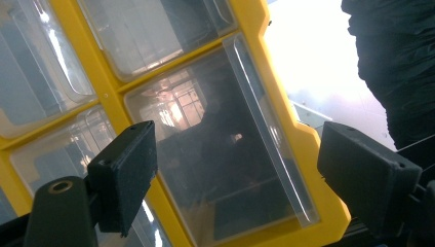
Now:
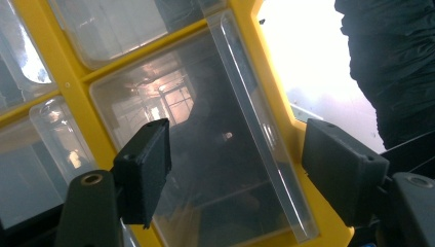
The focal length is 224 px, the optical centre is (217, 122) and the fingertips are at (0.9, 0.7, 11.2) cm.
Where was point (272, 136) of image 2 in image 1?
[277, 136]
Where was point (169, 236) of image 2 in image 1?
[190, 225]
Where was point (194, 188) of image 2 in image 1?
[208, 185]
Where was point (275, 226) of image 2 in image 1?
[282, 215]
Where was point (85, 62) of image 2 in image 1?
[119, 76]
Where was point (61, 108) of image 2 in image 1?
[100, 114]
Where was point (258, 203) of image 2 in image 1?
[267, 196]
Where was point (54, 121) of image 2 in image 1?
[95, 125]
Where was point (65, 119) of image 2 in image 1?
[103, 123]
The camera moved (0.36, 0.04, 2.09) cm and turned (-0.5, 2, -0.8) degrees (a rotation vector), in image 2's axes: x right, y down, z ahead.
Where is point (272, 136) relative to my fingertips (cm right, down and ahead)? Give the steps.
Match in image 1: (277, 136)
Lens distortion: small
Corrected for the turn = (277, 136) rotated by (0.5, -2, 0.8) degrees = (268, 135)
Disparity in x = 268 - 272 = -4 px, too small to triangulate
Depth by eye ≈ 10.5 cm
Right of the camera = (x - centre x) × depth / focal length = (272 - 217) × 10.5 / 224 = 2.6 cm
Down from the camera = (y - centre y) × depth / focal length = (136 - 122) × 10.5 / 224 = 0.7 cm
From the fingertips = (right, down, depth) - fingertips = (2.6, 0.7, 10.5) - (0.9, 0.7, 11.2) = (1.7, 0.0, -0.7) cm
Between the fingers? yes
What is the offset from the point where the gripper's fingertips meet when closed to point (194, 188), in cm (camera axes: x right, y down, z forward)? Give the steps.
Match in image 1: (208, 185)
Lens distortion: small
Corrected for the turn = (208, 185) rotated by (0.5, -2, 0.8) degrees = (199, 183)
Disparity in x = 199 - 194 = 5 px, too small to triangulate
Depth by eye ≈ 10.3 cm
Right of the camera = (x - centre x) × depth / focal length = (194 - 217) × 10.3 / 224 = -1.1 cm
Down from the camera = (y - centre y) × depth / focal length = (188 - 122) × 10.3 / 224 = 3.0 cm
From the fingertips = (right, down, depth) - fingertips = (-1.1, 3.0, 10.3) - (0.9, 0.7, 11.2) = (-2.0, 2.3, -0.9) cm
Between the fingers? no
